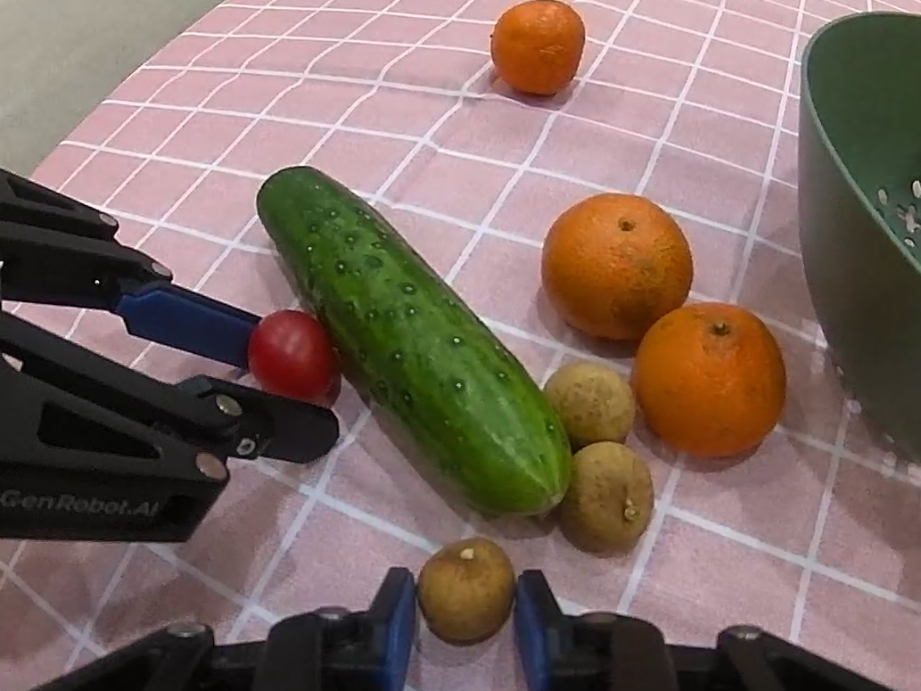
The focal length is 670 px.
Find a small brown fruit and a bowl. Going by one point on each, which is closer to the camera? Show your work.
Small brown fruit: at (466, 590), depth ≈ 15.1 cm
Bowl: at (870, 122), depth ≈ 20.4 cm
Depths: 15.1 < 20.4
Closer to the camera: small brown fruit
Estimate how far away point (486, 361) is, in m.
0.167
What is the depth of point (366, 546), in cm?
18.6
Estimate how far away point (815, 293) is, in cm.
18.2
